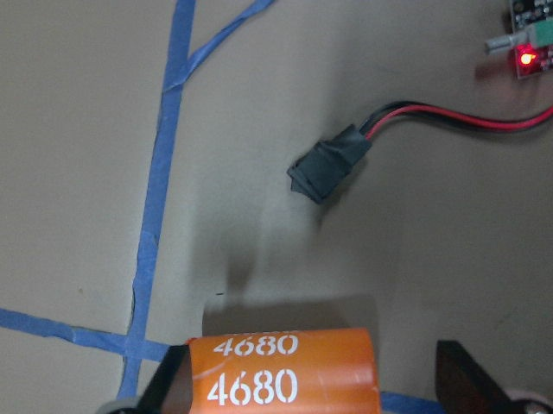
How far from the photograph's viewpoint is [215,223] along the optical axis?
19.5 cm

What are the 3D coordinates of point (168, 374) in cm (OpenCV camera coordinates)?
(-3.4, 5.2, 12.4)

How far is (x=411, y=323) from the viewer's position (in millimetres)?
191

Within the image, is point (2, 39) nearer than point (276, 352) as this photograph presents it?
No

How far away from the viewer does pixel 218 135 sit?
0.628 ft

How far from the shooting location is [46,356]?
0.680 ft

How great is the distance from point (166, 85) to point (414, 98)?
11.6cm

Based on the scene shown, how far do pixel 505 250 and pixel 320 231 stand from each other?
0.085 m

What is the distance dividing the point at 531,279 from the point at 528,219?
2.8 centimetres

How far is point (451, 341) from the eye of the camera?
141 millimetres

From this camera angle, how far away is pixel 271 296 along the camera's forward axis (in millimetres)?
195

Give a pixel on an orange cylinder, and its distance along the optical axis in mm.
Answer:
(289, 370), 156 mm

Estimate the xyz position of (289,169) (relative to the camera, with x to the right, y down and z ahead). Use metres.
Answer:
(0.005, -0.017, 0.175)

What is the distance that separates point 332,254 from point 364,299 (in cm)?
2.6

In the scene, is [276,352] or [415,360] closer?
[276,352]

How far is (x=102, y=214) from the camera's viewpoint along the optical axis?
7.84 inches

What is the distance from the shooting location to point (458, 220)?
0.607ft
